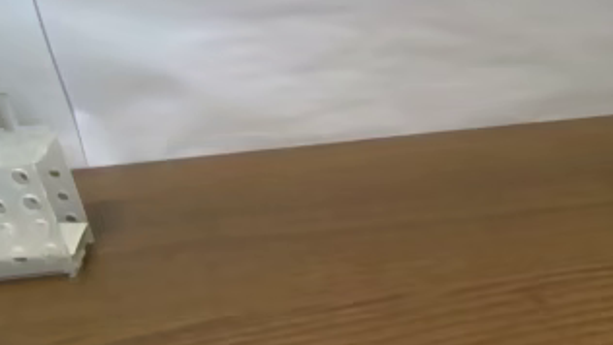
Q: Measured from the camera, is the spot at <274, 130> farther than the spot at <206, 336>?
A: yep
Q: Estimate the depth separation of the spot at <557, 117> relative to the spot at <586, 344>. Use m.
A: 0.292 m
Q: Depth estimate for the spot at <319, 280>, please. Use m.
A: 0.433 m
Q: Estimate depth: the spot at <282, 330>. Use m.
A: 0.391 m
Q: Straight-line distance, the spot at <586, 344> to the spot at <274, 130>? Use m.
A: 0.376 m
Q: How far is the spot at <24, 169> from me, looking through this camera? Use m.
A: 0.445 m
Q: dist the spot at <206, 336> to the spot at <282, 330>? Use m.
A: 0.046 m
